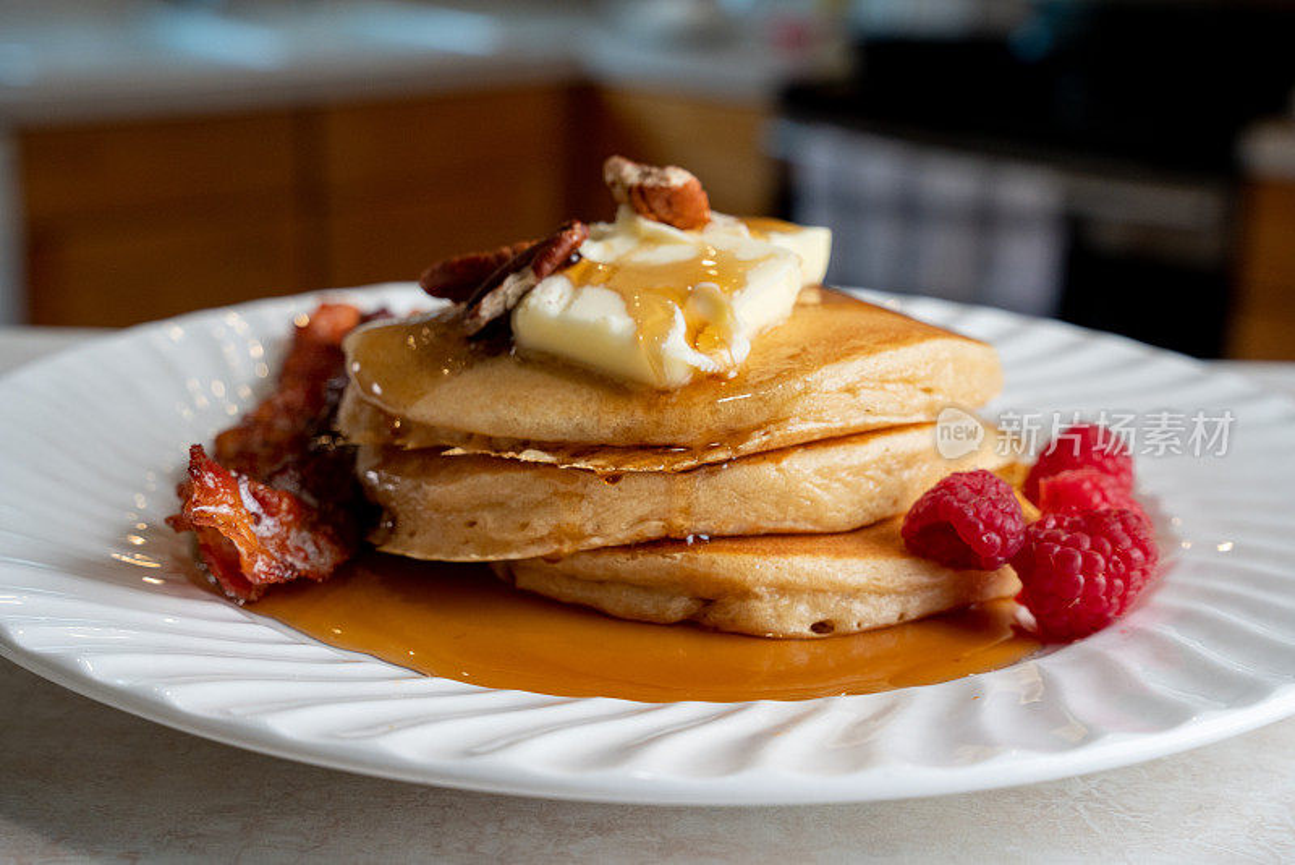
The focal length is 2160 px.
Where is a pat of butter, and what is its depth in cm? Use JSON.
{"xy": [670, 297], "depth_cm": 33.7}
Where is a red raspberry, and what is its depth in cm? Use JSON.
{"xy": [1083, 569], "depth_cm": 33.2}
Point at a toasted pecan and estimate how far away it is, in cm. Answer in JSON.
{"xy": [522, 276], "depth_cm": 34.9}
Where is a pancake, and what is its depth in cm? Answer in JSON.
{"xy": [703, 413], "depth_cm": 33.1}
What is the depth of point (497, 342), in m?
0.351
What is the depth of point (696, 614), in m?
0.343
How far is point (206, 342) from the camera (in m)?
0.440
